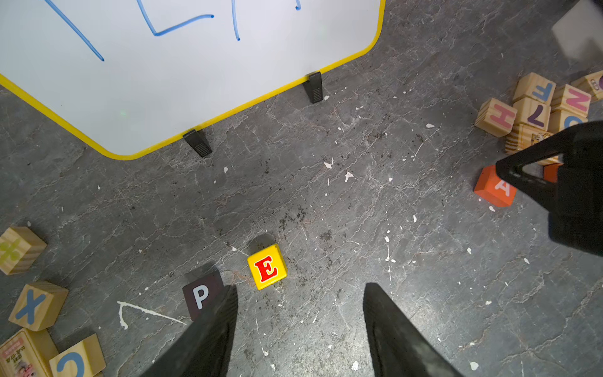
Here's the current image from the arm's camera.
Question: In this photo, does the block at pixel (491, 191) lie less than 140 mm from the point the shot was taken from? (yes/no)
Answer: no

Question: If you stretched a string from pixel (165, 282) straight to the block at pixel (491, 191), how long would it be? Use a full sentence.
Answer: The block at pixel (491, 191) lies at a distance from pixel (165, 282) of about 337 mm.

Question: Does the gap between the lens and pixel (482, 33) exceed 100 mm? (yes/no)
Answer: yes

